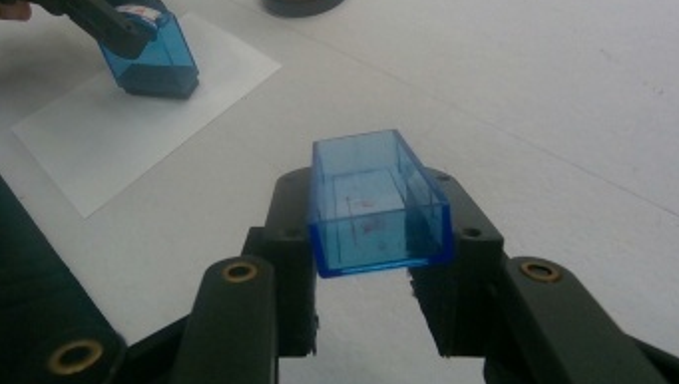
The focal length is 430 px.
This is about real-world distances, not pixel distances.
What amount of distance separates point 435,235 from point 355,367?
0.113m

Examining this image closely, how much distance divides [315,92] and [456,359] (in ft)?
0.542

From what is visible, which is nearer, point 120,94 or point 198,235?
point 198,235

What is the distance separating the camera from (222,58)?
0.289 meters

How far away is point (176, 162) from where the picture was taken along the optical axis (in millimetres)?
242

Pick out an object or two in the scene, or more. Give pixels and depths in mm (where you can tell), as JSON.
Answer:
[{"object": "table", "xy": [548, 90], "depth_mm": 241}, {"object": "clear blue cap", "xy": [377, 203]}]

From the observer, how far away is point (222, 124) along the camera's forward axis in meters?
0.254

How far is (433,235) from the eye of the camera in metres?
0.078

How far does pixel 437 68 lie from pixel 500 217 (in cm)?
10.6

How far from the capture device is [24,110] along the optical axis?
0.282 m

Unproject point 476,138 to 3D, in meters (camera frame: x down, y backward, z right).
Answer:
(-0.028, -0.228, 0.072)

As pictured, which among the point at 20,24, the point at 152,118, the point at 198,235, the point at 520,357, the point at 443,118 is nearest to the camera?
the point at 520,357

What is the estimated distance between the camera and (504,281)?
7.3 centimetres

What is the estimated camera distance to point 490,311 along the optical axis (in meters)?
0.077

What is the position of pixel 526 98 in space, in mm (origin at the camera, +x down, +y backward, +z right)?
(-52, -239, 103)

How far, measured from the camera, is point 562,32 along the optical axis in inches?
10.44

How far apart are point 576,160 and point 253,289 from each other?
7.78 inches

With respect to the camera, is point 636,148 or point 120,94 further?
point 120,94
